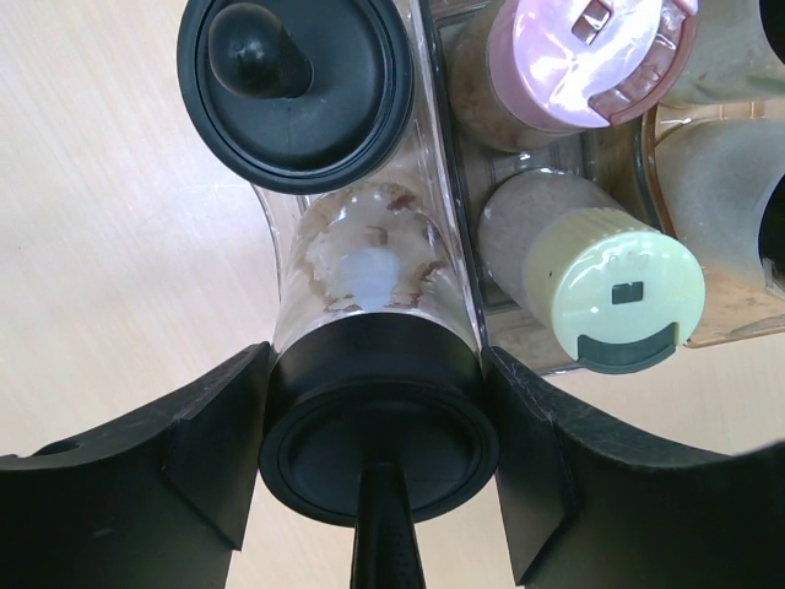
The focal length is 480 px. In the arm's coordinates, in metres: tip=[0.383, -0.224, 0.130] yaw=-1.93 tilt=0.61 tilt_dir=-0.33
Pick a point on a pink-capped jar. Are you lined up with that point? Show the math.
Pink-capped jar: at (543, 70)
Spot straight below the gripper: (377, 353)
Gap right in the picture ~ 0.044 m
Gap up in the picture ~ 0.079 m
Picture right, in the arm's axes = (cos(yaw), sin(yaw)) = (cos(-1.93), sin(-1.93)) = (-0.352, -0.936)
Picture up, in the arm's axes = (-sin(yaw), cos(yaw)) = (0.936, -0.352)
Move = gap right * picture right + gap up * picture up = 0.044 * (-0.352, -0.936) + 0.079 * (0.936, -0.352) = (0.058, -0.069) m
Target = tip + move = (0.383, -0.224) + (0.058, -0.069) = (0.441, -0.293) m
Distance to move = sqrt(0.058**2 + (-0.069)**2) = 0.090 m
Lined up (within 0.02 m)? 0.090 >= 0.02, so no
